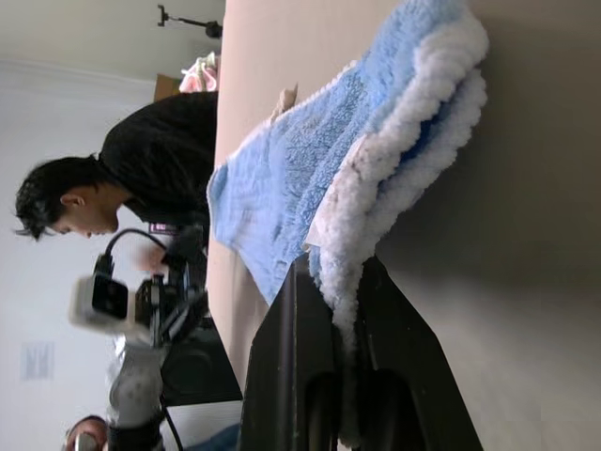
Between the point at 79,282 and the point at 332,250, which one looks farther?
the point at 79,282

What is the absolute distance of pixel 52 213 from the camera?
37.35 inches

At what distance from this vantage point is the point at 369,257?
0.224ft

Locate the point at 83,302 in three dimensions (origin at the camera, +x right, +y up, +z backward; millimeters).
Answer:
(-184, -66, -317)

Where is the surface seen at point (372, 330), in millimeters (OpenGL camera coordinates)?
(13, -17, -61)

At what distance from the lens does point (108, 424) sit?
15.75 inches

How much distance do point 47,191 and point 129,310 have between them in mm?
770

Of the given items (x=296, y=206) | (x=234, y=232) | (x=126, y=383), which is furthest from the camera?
(x=126, y=383)

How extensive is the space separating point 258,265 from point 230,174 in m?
0.101

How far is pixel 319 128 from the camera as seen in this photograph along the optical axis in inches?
5.25

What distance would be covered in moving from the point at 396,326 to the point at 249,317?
33.5 centimetres

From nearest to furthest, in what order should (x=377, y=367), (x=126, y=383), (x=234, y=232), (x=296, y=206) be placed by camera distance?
1. (x=377, y=367)
2. (x=296, y=206)
3. (x=234, y=232)
4. (x=126, y=383)

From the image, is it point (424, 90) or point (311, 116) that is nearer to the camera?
point (424, 90)

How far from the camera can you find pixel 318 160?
12.9 cm

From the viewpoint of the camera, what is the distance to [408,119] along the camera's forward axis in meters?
0.064

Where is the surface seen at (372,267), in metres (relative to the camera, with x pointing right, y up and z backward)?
(0.014, -0.008, -0.070)

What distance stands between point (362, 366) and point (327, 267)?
0.059 ft

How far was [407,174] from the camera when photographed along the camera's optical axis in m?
0.067

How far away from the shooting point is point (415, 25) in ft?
0.241

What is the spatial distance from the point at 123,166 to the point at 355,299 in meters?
1.062

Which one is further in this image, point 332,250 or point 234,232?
point 234,232

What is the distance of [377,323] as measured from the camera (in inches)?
2.43
